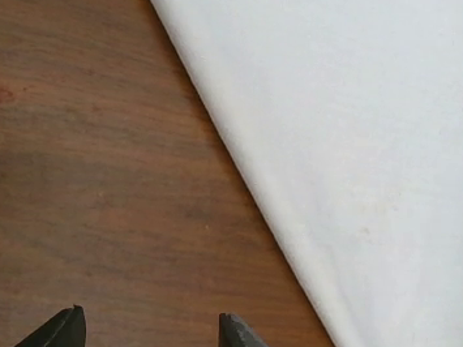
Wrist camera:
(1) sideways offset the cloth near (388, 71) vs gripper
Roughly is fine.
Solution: 144 mm to the right
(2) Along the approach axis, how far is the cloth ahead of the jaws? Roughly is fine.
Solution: 214 mm
